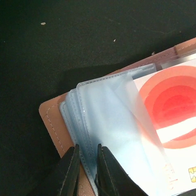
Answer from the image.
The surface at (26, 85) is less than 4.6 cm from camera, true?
No.

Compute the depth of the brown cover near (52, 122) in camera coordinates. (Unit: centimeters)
Estimated at 9.1 cm.

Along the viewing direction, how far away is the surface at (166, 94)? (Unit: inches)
I'd estimate 3.9 in.

